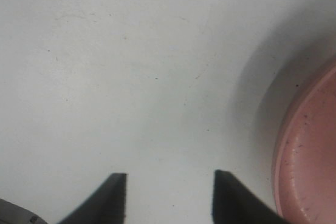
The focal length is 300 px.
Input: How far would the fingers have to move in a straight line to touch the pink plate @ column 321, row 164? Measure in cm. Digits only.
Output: 17
